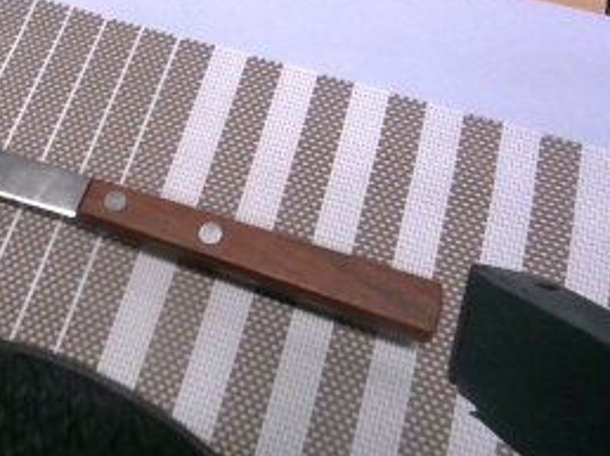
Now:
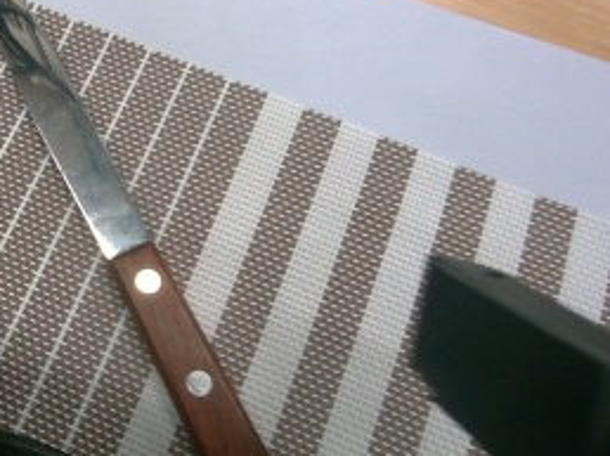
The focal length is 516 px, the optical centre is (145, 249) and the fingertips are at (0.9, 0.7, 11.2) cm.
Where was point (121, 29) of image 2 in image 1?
[80, 2]
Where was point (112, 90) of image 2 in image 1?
[75, 55]
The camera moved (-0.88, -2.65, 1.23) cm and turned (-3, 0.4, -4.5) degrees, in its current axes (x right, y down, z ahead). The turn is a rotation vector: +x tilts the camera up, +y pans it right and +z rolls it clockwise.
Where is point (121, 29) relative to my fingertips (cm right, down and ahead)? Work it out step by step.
Match in image 1: (80, 2)
Lens distortion: small
Corrected for the turn = (80, 2) rotated by (3, -0.4, 4.5) degrees = (96, -37)
Parallax in y = -37 − 29 = -66 px
Pixels from centre = -37 − 249 = -286 px
Depth = (focal length × move down − pixels from centre × move ahead) / parallax = (516 × (-2.65) − (-286) × 1.23) / (-66) = (-1367.4 − (-351.78)) / (-66) = -1015.62 / (-66) = 15.4 cm
Right of the camera = (x − centre x) × depth / focal length = (121 − 145) × 15.4 / 516 = -0.7 cm
Down from the camera = (y − centre y) × depth / focal length = (29 − 249) × 15.4 / 516 = -6.6 cm
From the fingertips = (right, down, depth) − fingertips = (-0.7, -6.6, 15.4) − (0.9, 0.7, 11.2) = (-1.6, -7.3, 4.2) cm
Between the fingers? no
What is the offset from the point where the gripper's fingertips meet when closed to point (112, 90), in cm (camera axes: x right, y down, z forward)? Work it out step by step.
Match in image 1: (75, 55)
Lens distortion: small
Corrected for the turn = (75, 55) rotated by (3, -0.4, 4.5) degrees = (87, 18)
Parallax in y = 18 − 90 = -72 px
Pixels from centre = 18 − 249 = -231 px
Depth = (focal length × move down − pixels from centre × move ahead) / parallax = (516 × (-2.65) − (-231) × 1.23) / (-72) = (-1367.4 − (-284.13)) / (-72) = -1083.27 / (-72) = 15.0 cm
Right of the camera = (x − centre x) × depth / focal length = (112 − 145) × 15.0 / 516 = -1.0 cm
Down from the camera = (y − centre y) × depth / focal length = (90 − 249) × 15.0 / 516 = -4.6 cm
From the fingertips = (right, down, depth) − fingertips = (-1.0, -4.6, 15.0) − (0.9, 0.7, 11.2) = (-1.9, -5.3, 3.8) cm
Between the fingers? no
